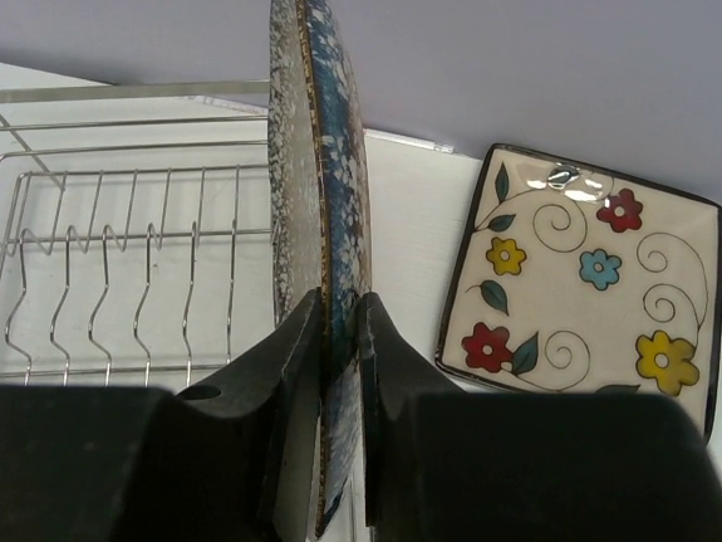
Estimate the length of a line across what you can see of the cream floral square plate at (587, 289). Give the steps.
Actual size ≈ 21.3 cm
Opposite edges: (460, 256), (720, 316)
Apparent size = √((720 - 460)² + (316 - 256)²) = 267 px
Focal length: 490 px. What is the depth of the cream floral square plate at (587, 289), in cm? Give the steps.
Depth = focal length × actual size / apparent size = 490 × 21.3 / 267 = 39.1 cm
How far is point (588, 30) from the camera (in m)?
0.317
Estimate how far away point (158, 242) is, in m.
0.428
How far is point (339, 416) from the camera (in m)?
0.131
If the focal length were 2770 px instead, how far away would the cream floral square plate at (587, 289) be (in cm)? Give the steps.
Depth = focal length × actual size / apparent size = 2770 × 21.3 / 267 = 221.0 cm
